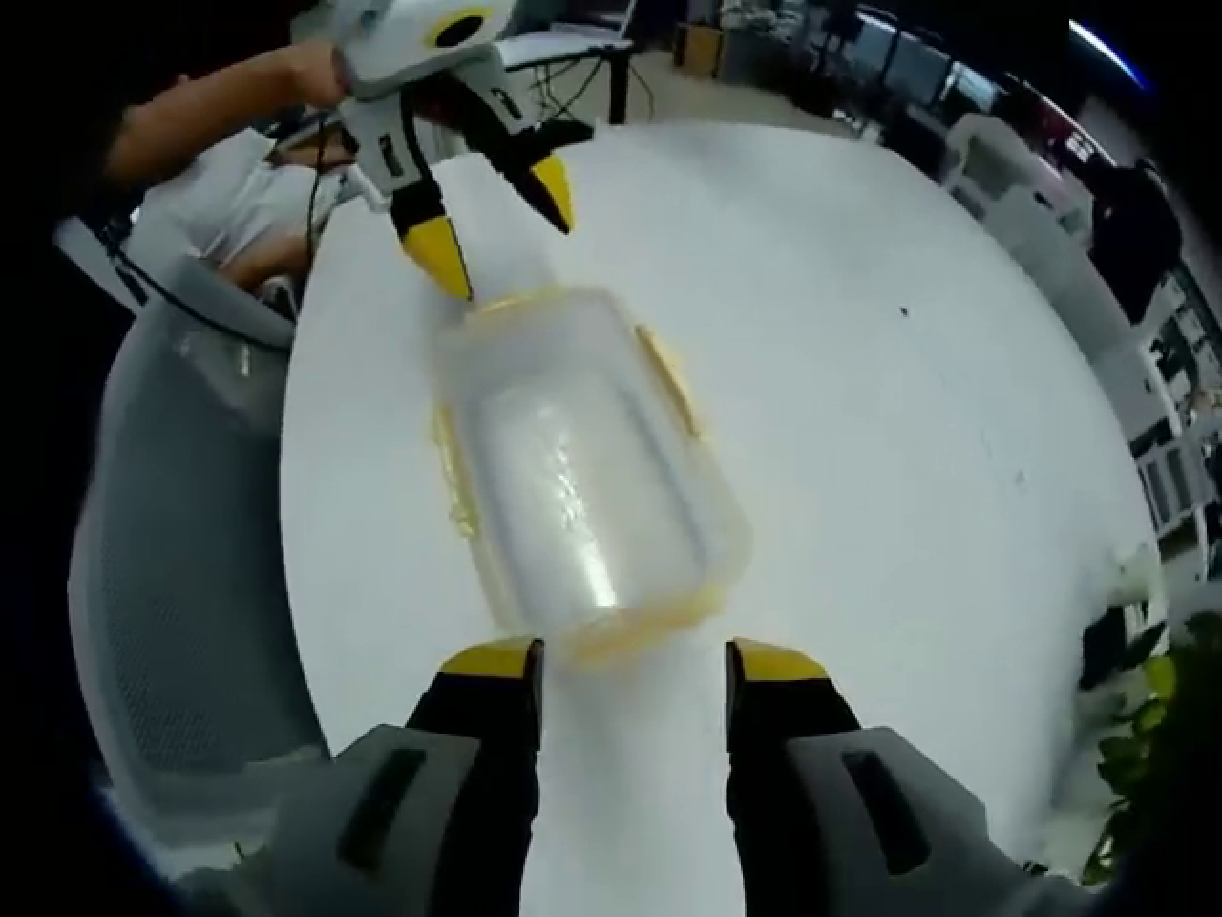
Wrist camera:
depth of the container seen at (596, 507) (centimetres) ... 23.3
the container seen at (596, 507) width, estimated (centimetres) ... 16.2
